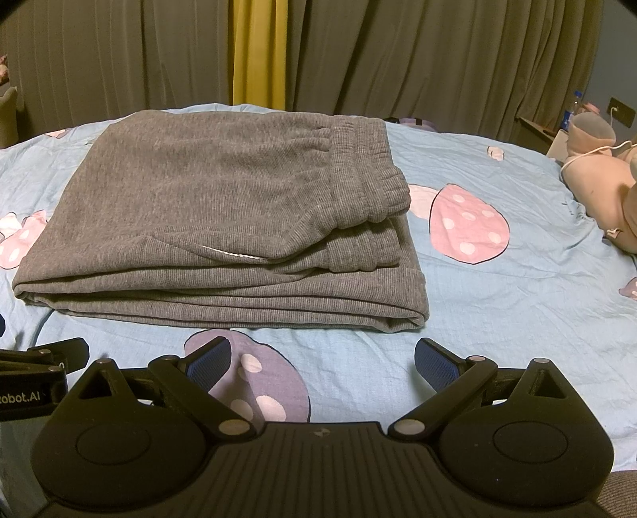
Report the depth value at the point at (315, 354).
a: 17.4 centimeters
b: 12.0 centimeters
a
What distance is the point at (257, 49) from the camera at?
a: 78.9 centimeters
b: 151.9 centimeters
c: 292.2 centimeters
a
Judge whether the point at (241, 273) lies more than 6.7 centimeters away from the camera.
a: Yes
b: No
a
Tell me how far it is between the point at (351, 305) and the point at (409, 279).
a: 8.0 centimeters
b: 2.4 centimeters
c: 4.4 centimeters
c
Along the viewing direction, how far away is the point at (409, 279)?
a: 5.7 centimeters
b: 33.8 centimeters
c: 10.3 centimeters
d: 18.7 centimeters
d
What's the 3D distance the point at (241, 273) to the point at (420, 75)?
a: 76.6 centimeters
b: 111.8 centimeters
c: 52.4 centimeters
b
